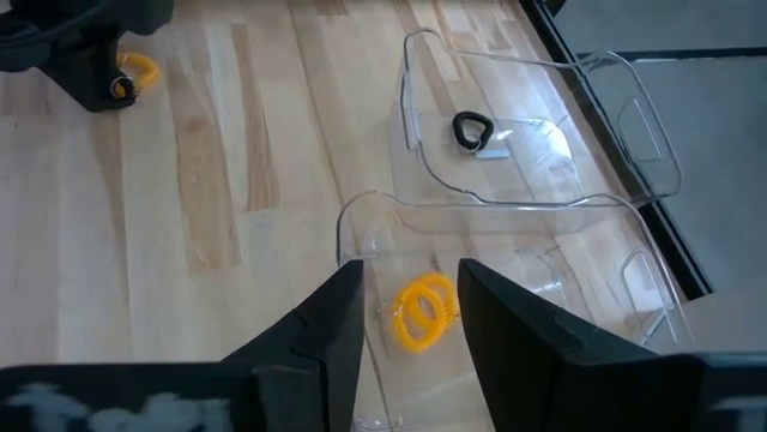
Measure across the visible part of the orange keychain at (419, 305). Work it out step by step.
Physical span ≈ 5.3 cm
Endpoints: (404, 286), (443, 334)
Apparent span = √((443 - 404)² + (334 - 286)²) = 62 px
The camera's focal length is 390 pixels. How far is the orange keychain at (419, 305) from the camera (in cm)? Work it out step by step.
Depth = focal length · physical span / apparent span = 390 · 5.3 / 62 = 33.3 cm
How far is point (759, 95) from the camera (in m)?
2.202
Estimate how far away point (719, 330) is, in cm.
30.6
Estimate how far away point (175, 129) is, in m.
0.372
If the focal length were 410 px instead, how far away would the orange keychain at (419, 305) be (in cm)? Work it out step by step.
Depth = focal length · physical span / apparent span = 410 · 5.3 / 62 = 35.0 cm
